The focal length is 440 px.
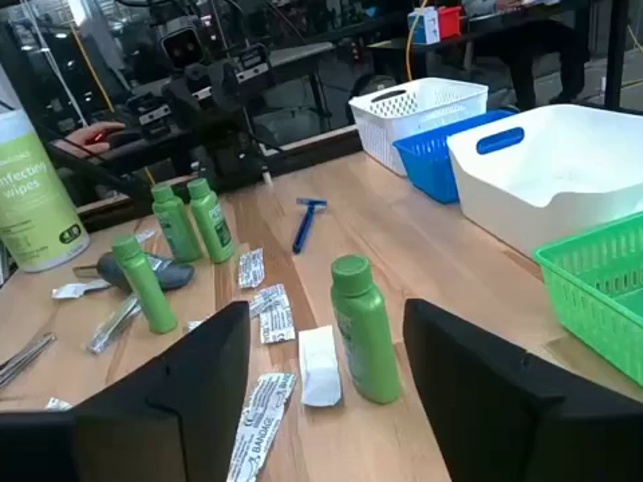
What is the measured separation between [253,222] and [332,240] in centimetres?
14.2

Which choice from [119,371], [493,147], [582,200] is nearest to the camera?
[582,200]

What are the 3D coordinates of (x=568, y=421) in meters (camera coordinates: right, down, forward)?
(0.030, 0.022, 0.055)

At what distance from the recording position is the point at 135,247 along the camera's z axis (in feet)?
1.23

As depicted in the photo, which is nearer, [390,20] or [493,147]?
[493,147]

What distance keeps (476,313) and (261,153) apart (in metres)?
0.51

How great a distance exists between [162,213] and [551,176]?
0.44 meters

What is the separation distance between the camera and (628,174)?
419 millimetres

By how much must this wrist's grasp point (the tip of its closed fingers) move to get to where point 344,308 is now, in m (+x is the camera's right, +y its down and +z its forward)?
(0.010, 0.021, 0.149)

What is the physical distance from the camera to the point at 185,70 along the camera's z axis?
0.52m

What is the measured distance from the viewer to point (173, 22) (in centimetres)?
50.4

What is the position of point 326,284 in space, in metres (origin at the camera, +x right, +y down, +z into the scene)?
(0.004, 0.042, 0.424)

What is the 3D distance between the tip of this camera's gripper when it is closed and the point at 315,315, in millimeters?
279

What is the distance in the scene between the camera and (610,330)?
0.25 m

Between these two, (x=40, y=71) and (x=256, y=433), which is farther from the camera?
(x=40, y=71)

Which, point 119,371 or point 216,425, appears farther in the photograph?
point 119,371

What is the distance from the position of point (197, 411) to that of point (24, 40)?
12.572 ft

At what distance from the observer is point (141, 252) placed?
0.38m

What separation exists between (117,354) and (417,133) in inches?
17.48

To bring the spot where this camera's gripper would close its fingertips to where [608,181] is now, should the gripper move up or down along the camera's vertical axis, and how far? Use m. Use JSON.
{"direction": "up", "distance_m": 0.077}

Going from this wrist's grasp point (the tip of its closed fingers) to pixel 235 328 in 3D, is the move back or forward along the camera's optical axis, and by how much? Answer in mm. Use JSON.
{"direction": "back", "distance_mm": 24}

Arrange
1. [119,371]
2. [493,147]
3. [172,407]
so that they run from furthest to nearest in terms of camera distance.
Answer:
[493,147]
[119,371]
[172,407]

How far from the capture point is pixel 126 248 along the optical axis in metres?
0.37

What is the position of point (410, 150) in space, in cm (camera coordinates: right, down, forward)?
(10.7, -11.0, 53.5)

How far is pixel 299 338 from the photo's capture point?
35.9 cm

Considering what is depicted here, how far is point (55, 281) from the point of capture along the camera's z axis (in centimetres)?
56.7

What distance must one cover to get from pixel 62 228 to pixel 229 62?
13.57 inches
